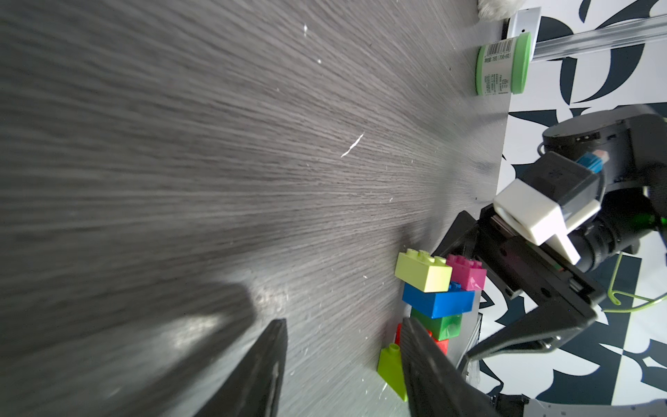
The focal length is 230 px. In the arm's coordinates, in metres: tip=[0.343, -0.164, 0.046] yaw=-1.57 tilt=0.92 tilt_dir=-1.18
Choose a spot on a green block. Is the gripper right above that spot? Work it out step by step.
Green block: pixel (390, 367)
Spot straight below the gripper: (292, 303)
Offset right in the picture ≈ 0.093 m
Offset up in the picture ≈ -0.096 m
Picture right, in the arm's axes = (cos(yaw), sin(yaw)) = (cos(-1.57), sin(-1.57)) = (0.001, -1.000)
Picture up, in the arm's axes = (-sin(yaw), cos(yaw)) = (1.000, 0.001)
Move = offset right × picture right + offset up × picture up = 0.093 × (0.001, -1.000) + (-0.096) × (1.000, 0.001) = (-0.096, -0.093) m
New position = tip + move = (0.343, -0.164) + (-0.096, -0.093) = (0.247, -0.257) m
Distance to move = √((-0.096)² + (-0.093)²) = 0.134 m
Lined up (within 0.02 m)? 0.134 ≥ 0.02, so no
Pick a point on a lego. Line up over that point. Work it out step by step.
Lego: pixel (425, 271)
Spot straight below the gripper: (292, 303)
Offset right in the picture ≈ 0.103 m
Offset up in the picture ≈ -0.014 m, after correcting for the viewing angle (in raw pixels, the point is above the landing spot)
Picture right, in the arm's axes = (cos(yaw), sin(yaw)) = (cos(-1.57), sin(-1.57)) = (0.001, -1.000)
Picture up, in the arm's axes = (-sin(yaw), cos(yaw)) = (1.000, 0.001)
Move = offset right × picture right + offset up × picture up = 0.103 × (0.001, -1.000) + (-0.014) × (1.000, 0.001) = (-0.014, -0.103) m
New position = tip + move = (0.343, -0.164) + (-0.014, -0.103) = (0.329, -0.267) m
Distance to move = √((-0.014)² + (-0.103)²) = 0.104 m
Already lined up (within 0.02 m)? 0.104 ≥ 0.02, so no
